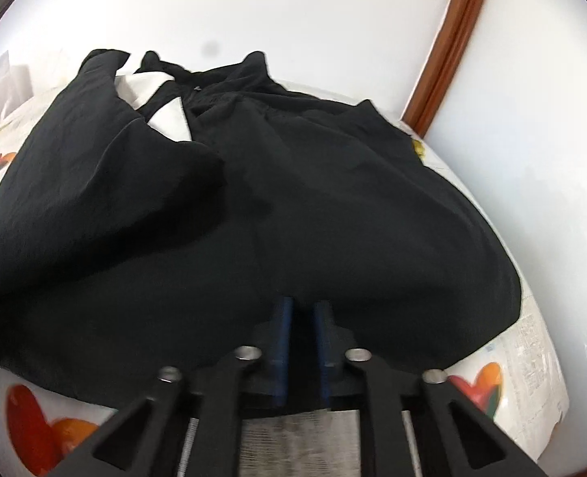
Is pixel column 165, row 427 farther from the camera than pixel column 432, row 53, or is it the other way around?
pixel column 432, row 53

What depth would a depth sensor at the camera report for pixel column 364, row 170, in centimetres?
roughly 21.5 cm

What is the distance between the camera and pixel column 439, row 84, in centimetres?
roughly 45.1 cm

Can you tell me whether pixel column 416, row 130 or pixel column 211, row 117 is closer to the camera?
pixel column 211, row 117

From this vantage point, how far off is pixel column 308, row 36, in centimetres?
roughly 41.1 cm

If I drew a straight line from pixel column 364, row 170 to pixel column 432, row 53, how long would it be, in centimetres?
roughly 53.7 cm

